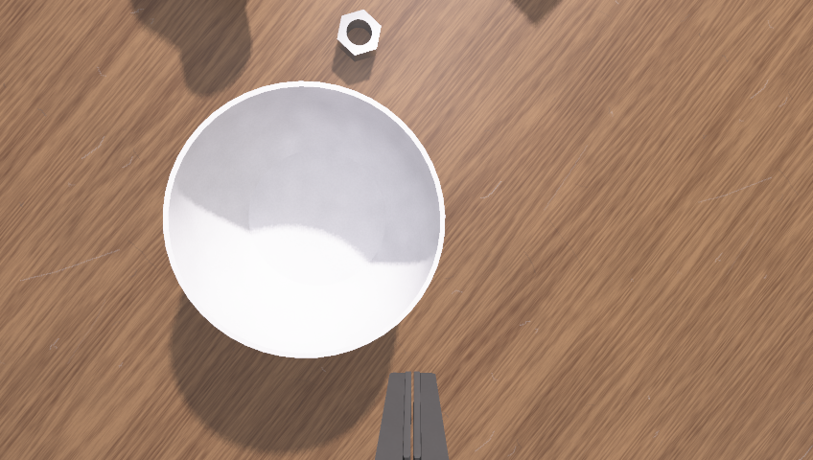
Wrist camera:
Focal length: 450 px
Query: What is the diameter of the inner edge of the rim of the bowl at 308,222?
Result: about 10.4 centimetres
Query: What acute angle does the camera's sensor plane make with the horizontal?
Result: about 7°
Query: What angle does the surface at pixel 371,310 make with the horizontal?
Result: about 70°
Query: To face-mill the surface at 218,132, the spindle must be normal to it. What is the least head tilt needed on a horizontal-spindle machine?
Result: about 8°
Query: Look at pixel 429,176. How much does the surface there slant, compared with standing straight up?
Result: about 6°
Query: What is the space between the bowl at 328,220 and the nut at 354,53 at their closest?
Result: about 3.5 centimetres
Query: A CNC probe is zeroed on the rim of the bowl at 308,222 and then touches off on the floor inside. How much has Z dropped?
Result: about 4.7 centimetres
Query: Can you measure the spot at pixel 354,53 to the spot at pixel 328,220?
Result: about 8.2 centimetres
